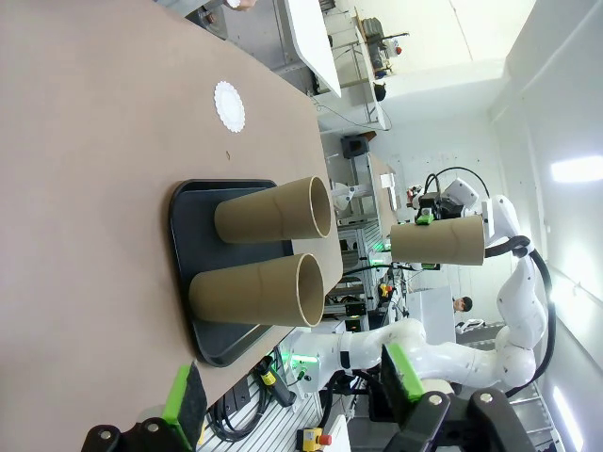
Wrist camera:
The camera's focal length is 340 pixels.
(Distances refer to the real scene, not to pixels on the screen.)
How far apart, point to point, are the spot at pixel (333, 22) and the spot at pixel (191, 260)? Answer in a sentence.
The 3D distance between the spot at pixel (333, 22) and the spot at pixel (191, 260) comes to 4.37m.
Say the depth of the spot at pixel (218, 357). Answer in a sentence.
The camera is separated from the spot at pixel (218, 357) by 0.46m.
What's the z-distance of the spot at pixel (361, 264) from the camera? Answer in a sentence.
The range from the camera to the spot at pixel (361, 264) is 3.18m.
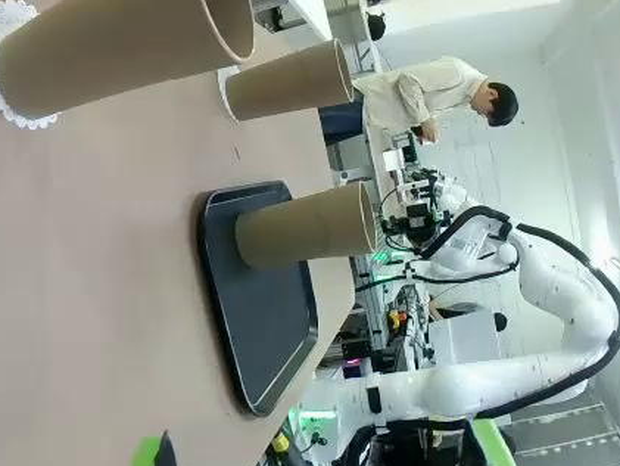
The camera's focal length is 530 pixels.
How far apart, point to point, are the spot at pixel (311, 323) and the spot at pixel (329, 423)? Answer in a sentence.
The 3D distance between the spot at pixel (311, 323) and the spot at pixel (329, 423) comes to 0.30m.
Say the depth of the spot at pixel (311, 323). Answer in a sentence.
The camera is separated from the spot at pixel (311, 323) by 0.89m.
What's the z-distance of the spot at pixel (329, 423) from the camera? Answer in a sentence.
The range from the camera to the spot at pixel (329, 423) is 1.06m.
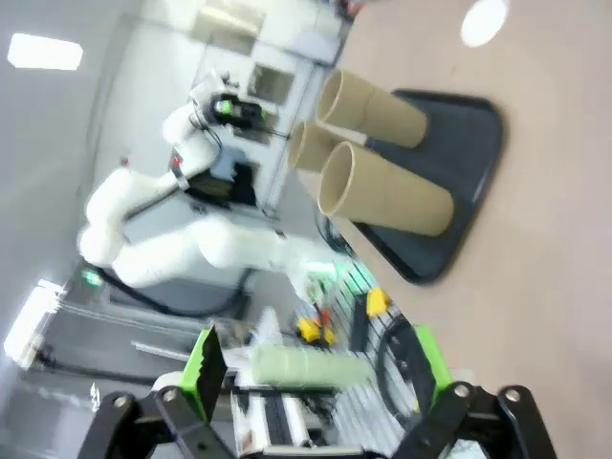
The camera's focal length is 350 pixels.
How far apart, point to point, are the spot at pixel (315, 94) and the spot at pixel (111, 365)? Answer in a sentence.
The 3D distance between the spot at pixel (315, 94) and the spot at pixel (111, 365) comes to 3.73m.
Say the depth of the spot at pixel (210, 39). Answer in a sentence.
The camera is separated from the spot at pixel (210, 39) by 3.38m.
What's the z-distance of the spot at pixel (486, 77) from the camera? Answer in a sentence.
The range from the camera to the spot at pixel (486, 77) is 0.39m.
